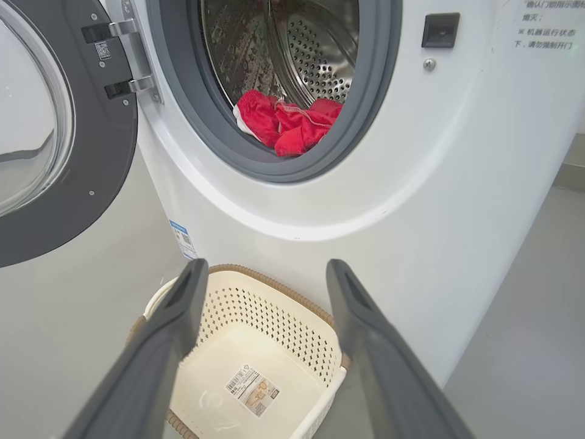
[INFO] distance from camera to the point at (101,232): 92 centimeters
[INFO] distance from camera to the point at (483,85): 22 centimeters
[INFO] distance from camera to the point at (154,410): 6 centimeters
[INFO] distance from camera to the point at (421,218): 29 centimeters
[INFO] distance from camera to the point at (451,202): 27 centimeters
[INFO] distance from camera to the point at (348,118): 30 centimeters
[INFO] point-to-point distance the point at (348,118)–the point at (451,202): 12 centimeters
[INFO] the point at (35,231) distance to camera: 41 centimeters
